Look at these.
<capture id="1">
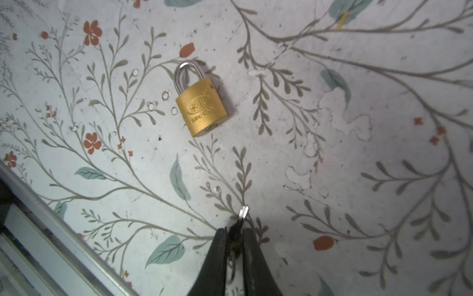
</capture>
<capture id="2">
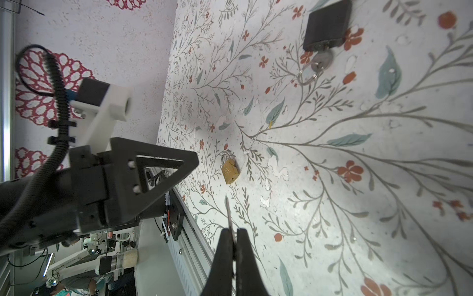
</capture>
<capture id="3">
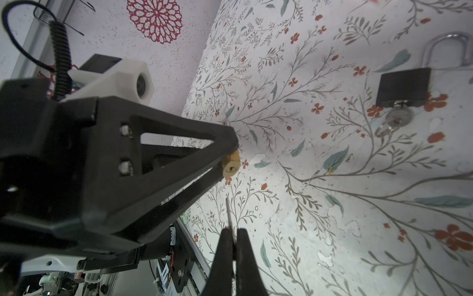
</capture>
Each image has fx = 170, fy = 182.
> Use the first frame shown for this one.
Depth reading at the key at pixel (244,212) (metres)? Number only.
0.098
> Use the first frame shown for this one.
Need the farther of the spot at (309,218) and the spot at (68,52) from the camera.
spot at (68,52)
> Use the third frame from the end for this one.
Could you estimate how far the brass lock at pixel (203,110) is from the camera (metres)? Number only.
0.092
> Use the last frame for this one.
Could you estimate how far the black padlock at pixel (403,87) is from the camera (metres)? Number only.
0.143
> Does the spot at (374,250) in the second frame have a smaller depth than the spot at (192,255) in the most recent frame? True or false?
true
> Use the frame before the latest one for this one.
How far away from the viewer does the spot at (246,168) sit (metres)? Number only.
0.211
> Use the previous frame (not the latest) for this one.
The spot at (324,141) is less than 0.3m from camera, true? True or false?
true
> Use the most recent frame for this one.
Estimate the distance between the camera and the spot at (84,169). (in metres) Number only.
0.070
